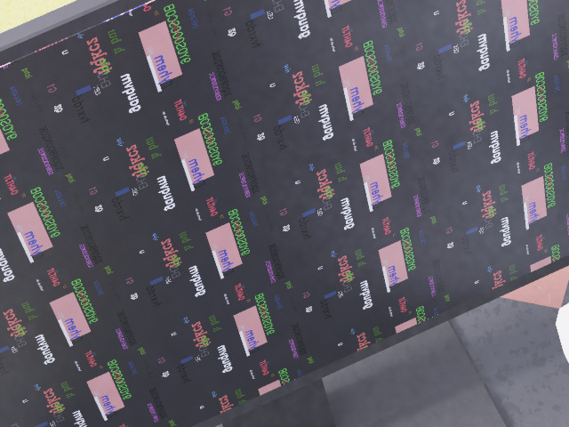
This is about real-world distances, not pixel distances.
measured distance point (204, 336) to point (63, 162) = 6.8 inches.
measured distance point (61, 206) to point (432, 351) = 13.6 inches.
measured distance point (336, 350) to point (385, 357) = 4.5 inches.
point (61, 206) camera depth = 37.1 inches.
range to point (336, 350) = 44.2 inches.
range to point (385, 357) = 48.6 inches.
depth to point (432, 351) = 48.5 inches.
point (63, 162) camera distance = 36.2 inches.
